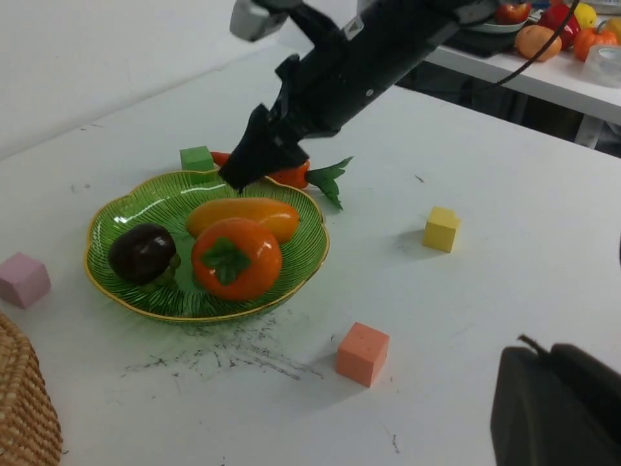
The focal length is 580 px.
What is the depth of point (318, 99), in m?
0.447
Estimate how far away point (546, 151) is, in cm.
89.0
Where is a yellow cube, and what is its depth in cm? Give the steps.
Position in the image: (444, 222)
Endpoints: (436, 248), (447, 209)
Apparent size = sqrt((447 - 436)^2 + (248 - 209)^2) = 41 px
Actual size ≈ 4.8 cm
Distance = focal length * actual size / apparent size = 580 * 4.8 / 41 = 67.9 cm
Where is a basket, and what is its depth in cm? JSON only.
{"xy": [1, 431], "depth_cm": 35.5}
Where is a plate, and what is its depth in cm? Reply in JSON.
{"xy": [162, 201], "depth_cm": 68.2}
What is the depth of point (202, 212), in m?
0.620
